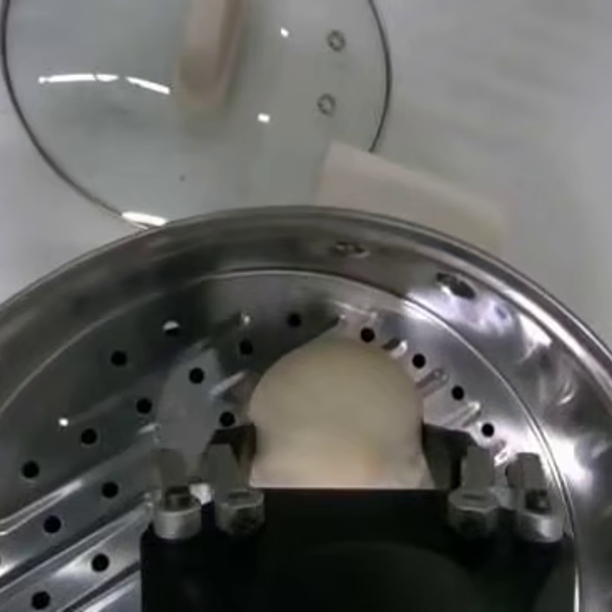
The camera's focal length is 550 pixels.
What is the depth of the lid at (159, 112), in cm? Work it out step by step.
Real size ~ 26.4 cm
Endpoints: (19, 112), (386, 112)
Size in the image = 386 - 19 = 367 px
Depth = focal length * real size / size in the image = 550 * 26.4 / 367 = 39.6 cm
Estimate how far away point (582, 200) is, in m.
0.453
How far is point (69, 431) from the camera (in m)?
0.245
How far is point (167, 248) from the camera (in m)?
0.240
